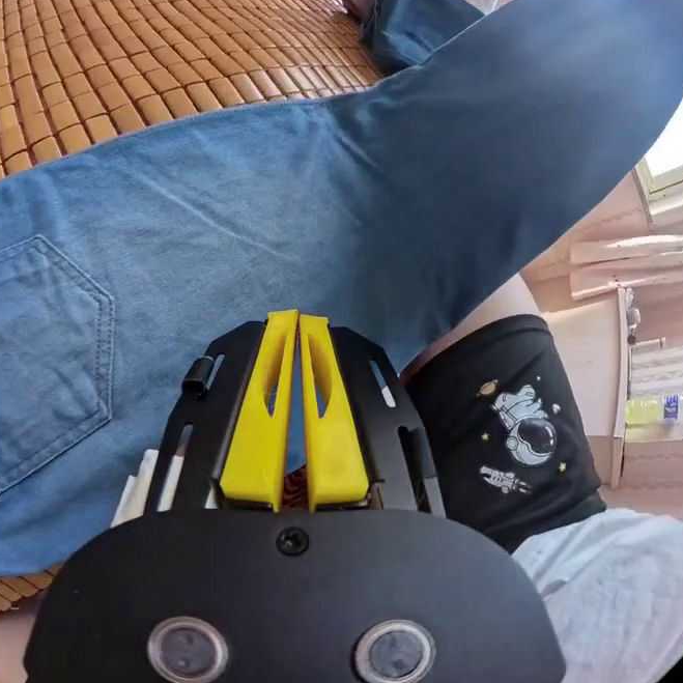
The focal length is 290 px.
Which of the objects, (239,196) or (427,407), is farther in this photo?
(427,407)

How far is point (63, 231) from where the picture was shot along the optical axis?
11.1cm

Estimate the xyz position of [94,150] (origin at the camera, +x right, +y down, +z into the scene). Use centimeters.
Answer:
(-15.9, -12.3, 11.9)

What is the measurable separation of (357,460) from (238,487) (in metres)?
0.029

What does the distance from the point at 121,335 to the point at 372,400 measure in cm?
14.1

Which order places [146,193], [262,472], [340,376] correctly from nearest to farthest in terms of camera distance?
[262,472], [340,376], [146,193]

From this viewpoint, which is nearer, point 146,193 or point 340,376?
point 340,376

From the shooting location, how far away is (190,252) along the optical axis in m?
0.158

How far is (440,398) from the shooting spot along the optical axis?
0.256m

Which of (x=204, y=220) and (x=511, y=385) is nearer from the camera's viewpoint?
(x=204, y=220)

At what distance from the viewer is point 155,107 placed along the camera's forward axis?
15.2 centimetres

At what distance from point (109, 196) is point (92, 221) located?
0.79 inches

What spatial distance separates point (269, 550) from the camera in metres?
0.046

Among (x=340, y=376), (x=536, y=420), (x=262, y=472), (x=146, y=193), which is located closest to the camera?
(x=262, y=472)

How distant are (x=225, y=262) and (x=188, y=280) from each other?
28 mm

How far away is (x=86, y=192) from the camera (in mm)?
119

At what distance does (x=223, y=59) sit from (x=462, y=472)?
434 millimetres

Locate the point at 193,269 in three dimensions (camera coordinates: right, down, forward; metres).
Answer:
(-0.090, -0.043, 0.160)

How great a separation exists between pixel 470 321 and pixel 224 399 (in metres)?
0.271

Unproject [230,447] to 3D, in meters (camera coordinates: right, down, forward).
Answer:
(-0.028, 0.028, 0.069)

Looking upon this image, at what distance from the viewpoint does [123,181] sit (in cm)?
13.3

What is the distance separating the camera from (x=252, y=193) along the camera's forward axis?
183 mm

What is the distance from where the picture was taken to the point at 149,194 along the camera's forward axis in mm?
143
